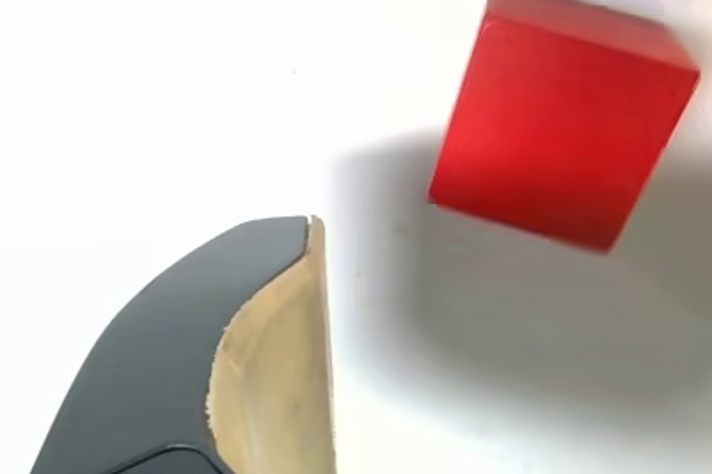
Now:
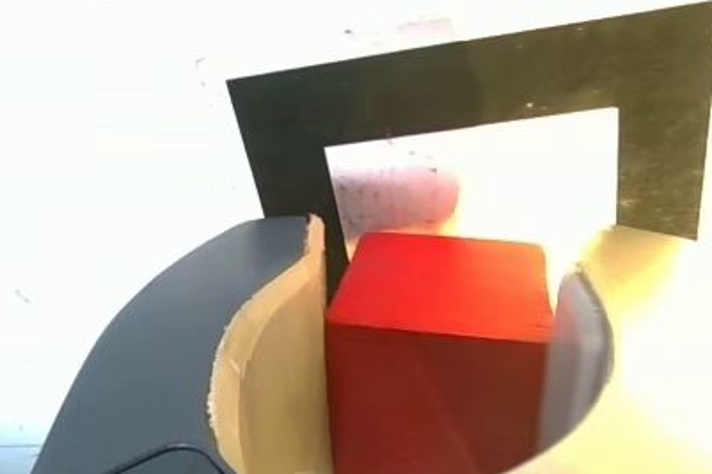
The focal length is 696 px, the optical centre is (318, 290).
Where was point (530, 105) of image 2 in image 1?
out of view
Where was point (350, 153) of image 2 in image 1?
out of view
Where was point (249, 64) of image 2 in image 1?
out of view
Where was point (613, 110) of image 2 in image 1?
out of view
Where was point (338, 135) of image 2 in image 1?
out of view
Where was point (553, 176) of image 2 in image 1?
out of view
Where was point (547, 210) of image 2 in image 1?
out of view
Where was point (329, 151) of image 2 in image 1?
out of view
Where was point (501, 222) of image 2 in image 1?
out of view
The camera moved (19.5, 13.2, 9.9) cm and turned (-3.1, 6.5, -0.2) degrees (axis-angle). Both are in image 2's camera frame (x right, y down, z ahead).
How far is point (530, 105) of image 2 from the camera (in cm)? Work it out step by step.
In image 1: out of view, so can't triangulate
Depth ~ 14.2 cm
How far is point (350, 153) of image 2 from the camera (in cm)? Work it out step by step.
In image 1: out of view, so can't triangulate
Depth ~ 15.4 cm
